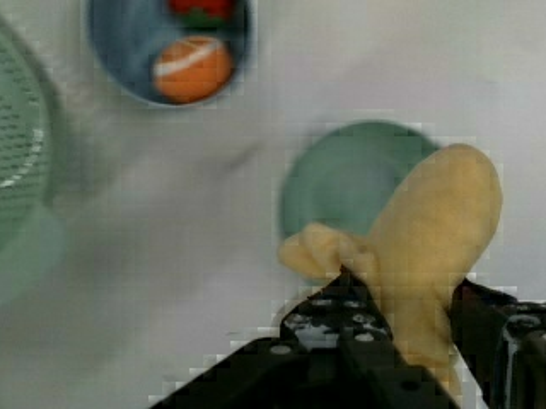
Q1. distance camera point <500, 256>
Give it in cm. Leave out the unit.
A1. 38.2

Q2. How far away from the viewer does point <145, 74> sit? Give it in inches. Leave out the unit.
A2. 15.7

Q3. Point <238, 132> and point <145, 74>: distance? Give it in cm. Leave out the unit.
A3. 8.0

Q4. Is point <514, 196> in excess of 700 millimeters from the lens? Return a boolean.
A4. False

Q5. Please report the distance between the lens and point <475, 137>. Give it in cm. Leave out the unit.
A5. 39.3

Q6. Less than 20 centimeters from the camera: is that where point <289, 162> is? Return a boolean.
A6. False

